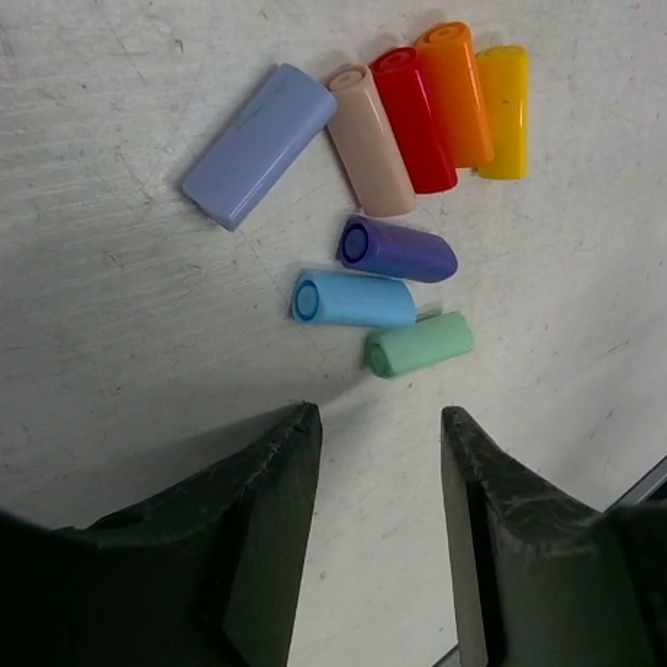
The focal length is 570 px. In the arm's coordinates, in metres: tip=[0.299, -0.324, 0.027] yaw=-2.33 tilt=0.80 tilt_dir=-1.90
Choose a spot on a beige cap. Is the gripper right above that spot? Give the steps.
Beige cap: pixel (361, 134)
Spot straight below the gripper: (345, 394)
Offset right in the picture ≈ 0.003 m
Offset up in the picture ≈ 0.070 m
Picture right, in the arm's axes = (cos(yaw), sin(yaw)) = (cos(-2.33), sin(-2.33)) = (-0.688, -0.725)
Picture up, in the arm's axes = (-sin(yaw), cos(yaw)) = (0.725, -0.688)
Move = offset right · picture right + offset up · picture up = 0.003 · (-0.688, -0.725) + 0.070 · (0.725, -0.688) = (0.049, -0.050) m
Target = tip + move = (0.299, -0.324) + (0.049, -0.050) = (0.348, -0.374) m
Length of the move = √(0.049² + (-0.050)²) = 0.070 m
Lined up (within 0.02 m)? 0.070 ≥ 0.02, so no
